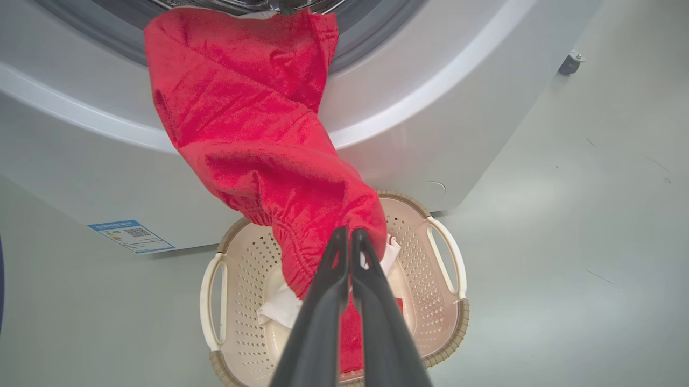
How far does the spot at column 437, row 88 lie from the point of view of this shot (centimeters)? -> 22.6 cm
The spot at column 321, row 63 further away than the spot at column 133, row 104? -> no
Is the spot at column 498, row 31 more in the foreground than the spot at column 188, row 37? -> no
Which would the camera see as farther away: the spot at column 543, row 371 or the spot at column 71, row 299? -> the spot at column 543, row 371
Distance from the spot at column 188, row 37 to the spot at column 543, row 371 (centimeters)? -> 63.0 cm
